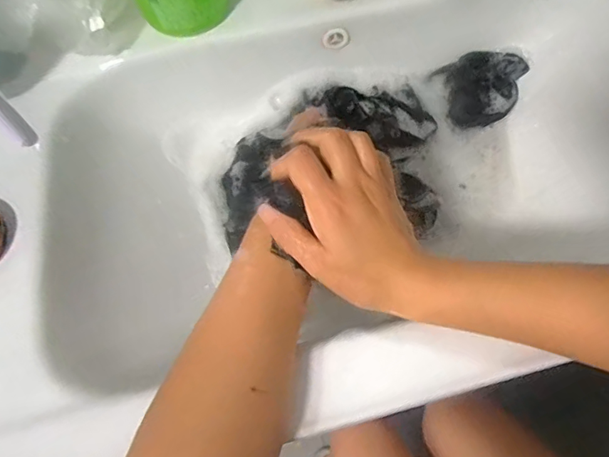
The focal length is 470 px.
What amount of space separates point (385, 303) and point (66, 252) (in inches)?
10.59

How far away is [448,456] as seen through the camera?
609 millimetres

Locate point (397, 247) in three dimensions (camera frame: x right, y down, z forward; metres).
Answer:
(0.063, 0.013, 0.313)

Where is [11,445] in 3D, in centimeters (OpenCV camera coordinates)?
(-19.2, 14.3, 35.3)

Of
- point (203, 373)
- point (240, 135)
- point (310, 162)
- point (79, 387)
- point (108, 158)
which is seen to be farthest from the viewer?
point (240, 135)

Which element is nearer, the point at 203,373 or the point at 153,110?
the point at 203,373

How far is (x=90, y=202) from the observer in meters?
0.456

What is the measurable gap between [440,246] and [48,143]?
36.7 centimetres

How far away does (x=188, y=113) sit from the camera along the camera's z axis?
52.0 centimetres

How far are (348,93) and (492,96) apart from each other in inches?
6.46

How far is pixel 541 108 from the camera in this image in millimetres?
488

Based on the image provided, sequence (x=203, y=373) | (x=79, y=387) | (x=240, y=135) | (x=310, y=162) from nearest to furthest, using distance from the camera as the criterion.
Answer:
1. (x=203, y=373)
2. (x=310, y=162)
3. (x=79, y=387)
4. (x=240, y=135)

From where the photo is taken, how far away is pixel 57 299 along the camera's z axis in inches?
15.33

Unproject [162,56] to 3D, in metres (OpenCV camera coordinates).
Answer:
(-0.139, -0.173, 0.486)

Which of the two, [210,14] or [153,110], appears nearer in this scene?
[210,14]

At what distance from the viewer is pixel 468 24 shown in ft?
1.673

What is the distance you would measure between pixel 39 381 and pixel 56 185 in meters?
0.161

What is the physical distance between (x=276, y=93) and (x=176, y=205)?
162 mm

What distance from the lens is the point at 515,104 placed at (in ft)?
1.660

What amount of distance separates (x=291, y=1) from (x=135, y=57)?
165 mm

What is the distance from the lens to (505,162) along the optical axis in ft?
1.606

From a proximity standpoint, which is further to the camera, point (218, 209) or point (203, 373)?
point (218, 209)

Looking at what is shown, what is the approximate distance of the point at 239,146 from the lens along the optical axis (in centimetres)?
51.1
